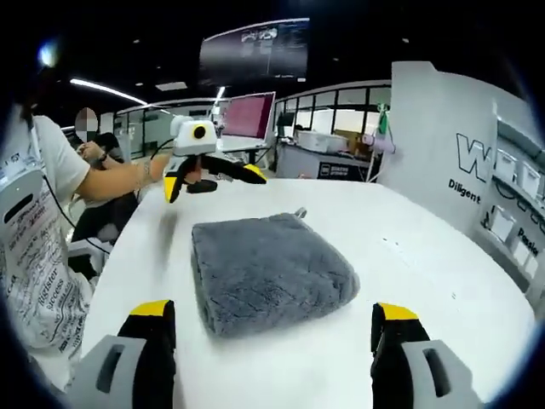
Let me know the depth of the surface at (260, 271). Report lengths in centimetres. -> 20.0 cm.
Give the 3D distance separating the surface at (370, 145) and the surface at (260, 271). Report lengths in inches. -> 89.5 in.
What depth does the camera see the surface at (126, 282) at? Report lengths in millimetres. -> 191 mm.
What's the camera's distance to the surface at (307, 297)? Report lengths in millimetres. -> 182 mm.
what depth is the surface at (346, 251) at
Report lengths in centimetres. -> 32.7 cm.
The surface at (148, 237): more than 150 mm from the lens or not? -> Yep.
